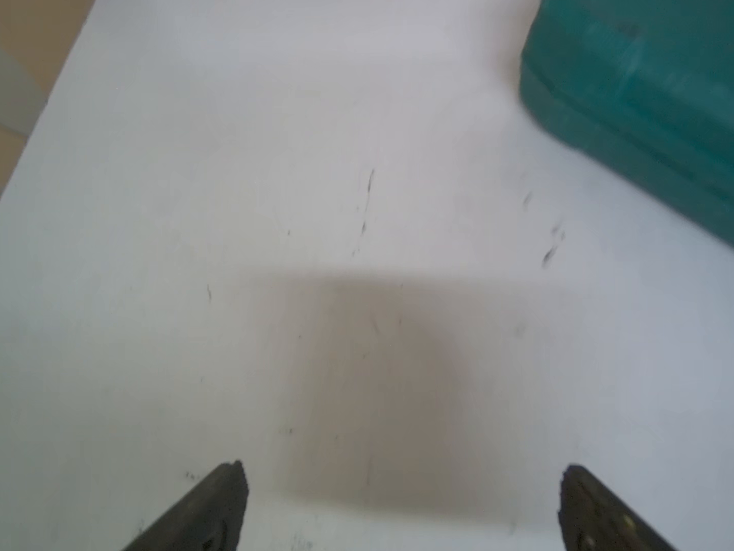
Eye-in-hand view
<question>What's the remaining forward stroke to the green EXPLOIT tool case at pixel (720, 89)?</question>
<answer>about 7 centimeters</answer>
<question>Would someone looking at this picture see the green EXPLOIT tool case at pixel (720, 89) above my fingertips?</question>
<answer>yes</answer>
